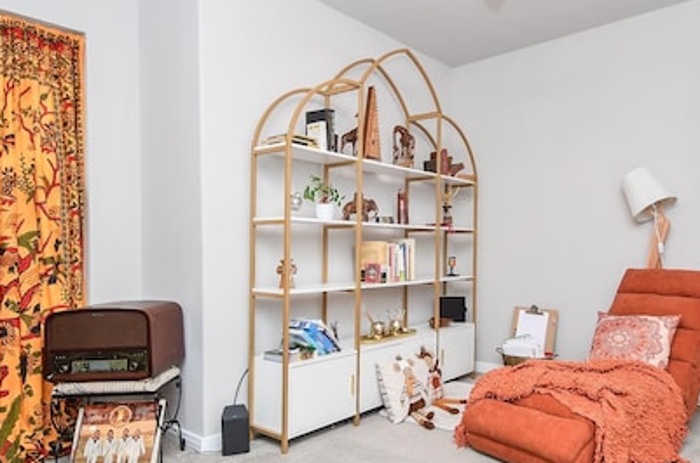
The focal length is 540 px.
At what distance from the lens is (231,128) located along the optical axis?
2.85m

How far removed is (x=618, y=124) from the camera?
138 inches

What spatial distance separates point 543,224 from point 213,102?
2390 mm

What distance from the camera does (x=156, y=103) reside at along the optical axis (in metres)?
3.02

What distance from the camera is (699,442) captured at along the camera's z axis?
8.13 feet

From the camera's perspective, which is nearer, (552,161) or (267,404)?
(267,404)

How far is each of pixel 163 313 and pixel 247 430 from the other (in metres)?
0.68

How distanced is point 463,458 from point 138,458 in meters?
1.42

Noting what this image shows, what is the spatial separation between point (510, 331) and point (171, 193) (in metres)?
2.54

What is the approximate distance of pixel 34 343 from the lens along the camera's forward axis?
2681 millimetres

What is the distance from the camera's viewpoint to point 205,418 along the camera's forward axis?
2703mm

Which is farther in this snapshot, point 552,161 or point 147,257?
point 552,161

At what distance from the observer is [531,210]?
3.90m

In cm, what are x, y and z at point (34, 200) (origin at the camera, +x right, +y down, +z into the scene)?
(-147, -14, 272)

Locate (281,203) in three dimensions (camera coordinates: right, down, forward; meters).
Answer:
(-0.37, -0.15, 3.09)

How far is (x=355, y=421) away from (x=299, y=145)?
4.90ft

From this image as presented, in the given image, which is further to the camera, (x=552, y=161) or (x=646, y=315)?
(x=552, y=161)

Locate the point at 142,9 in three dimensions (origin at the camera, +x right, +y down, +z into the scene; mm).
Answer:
(-1120, -1207, 3142)

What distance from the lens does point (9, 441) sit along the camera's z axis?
8.40 feet

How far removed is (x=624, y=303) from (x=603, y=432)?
1.20 m

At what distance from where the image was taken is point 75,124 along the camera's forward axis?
113 inches
